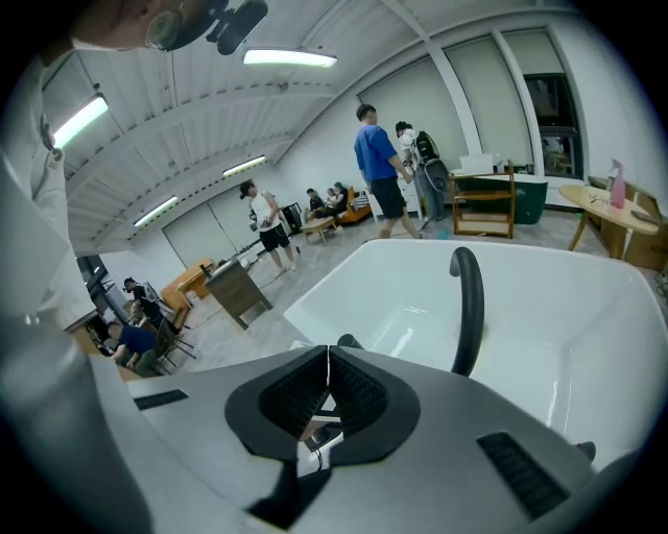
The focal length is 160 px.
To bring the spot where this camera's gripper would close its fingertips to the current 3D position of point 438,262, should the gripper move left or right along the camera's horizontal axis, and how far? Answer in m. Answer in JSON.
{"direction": "right", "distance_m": 0.545}

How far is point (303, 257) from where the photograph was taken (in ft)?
9.81

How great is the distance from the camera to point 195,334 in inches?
84.06

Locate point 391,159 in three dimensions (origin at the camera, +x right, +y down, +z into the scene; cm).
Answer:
(49.8, -91.7, 112.6)

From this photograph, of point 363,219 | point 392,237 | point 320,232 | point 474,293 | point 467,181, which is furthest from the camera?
point 363,219

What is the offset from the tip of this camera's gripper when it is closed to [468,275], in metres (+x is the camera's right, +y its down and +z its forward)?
(0.155, -0.044, 0.035)

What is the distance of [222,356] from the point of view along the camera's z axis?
1.45 metres

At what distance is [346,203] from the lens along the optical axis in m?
3.38

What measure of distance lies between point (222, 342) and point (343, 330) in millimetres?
1810

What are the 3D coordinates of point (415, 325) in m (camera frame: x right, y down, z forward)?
(0.491, 0.343, 0.838)

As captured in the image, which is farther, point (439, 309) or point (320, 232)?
point (320, 232)

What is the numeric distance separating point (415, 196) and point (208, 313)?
14.387 feet

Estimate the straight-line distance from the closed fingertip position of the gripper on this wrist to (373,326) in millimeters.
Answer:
881

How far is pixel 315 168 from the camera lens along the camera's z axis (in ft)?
12.11

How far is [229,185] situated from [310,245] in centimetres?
344.7

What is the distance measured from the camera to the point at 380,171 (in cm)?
123.3

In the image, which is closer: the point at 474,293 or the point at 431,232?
the point at 474,293

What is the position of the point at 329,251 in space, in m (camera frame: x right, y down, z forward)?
(-0.058, -0.276, 2.689)

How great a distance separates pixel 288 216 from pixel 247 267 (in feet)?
6.52

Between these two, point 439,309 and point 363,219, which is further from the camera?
point 363,219

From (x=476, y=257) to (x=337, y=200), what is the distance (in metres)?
3.25

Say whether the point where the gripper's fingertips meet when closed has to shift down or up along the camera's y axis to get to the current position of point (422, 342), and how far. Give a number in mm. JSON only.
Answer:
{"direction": "down", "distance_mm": 356}

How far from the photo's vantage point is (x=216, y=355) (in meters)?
1.50

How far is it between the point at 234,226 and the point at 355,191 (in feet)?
12.59

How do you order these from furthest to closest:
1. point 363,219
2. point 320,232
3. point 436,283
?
point 363,219 → point 320,232 → point 436,283

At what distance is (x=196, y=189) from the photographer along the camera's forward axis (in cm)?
340.7

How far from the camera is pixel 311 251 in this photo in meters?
3.04
